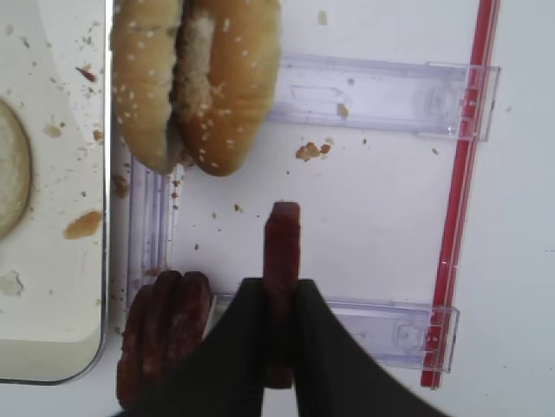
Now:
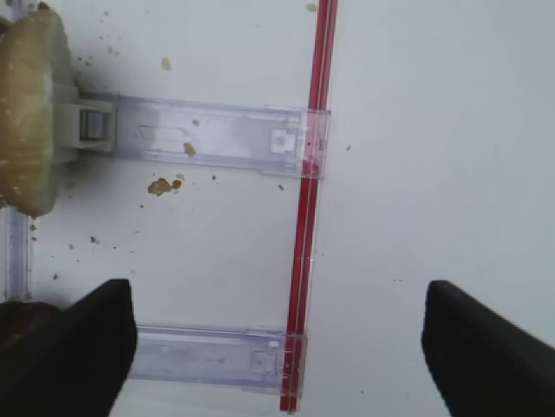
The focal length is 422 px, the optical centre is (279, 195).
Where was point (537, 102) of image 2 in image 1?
out of view
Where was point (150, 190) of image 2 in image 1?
[298, 155]
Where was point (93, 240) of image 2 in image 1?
[236, 208]
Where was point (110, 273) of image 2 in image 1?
[253, 244]
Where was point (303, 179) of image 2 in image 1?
[460, 141]
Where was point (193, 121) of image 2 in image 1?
[348, 80]
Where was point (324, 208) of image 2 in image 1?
[481, 174]
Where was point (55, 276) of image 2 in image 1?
[197, 247]
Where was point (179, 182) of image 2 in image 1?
[327, 147]
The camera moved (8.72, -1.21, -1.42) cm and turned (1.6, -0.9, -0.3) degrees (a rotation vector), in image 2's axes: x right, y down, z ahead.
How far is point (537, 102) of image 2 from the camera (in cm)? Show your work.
Match in image 1: out of view, so can't triangulate
Depth ≈ 23.7 cm
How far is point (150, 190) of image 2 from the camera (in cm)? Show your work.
Match in image 1: (298, 155)
Lens distortion: small
Without the rotation = (298, 155) rotated by (-1.6, 0.9, 0.3) degrees = (305, 167)
Parallax in x = 305 − 150 = 155 px
Pixels from centre = 305 − 279 = 26 px
Depth = (focal length × move right − pixels from centre × move ahead) ÷ parallax = (422 × 8.72 − 26 × (-1.42)) ÷ 155 = (3679.84 − (-36.92)) ÷ 155 = 3716.76 ÷ 155 = 24.0 cm
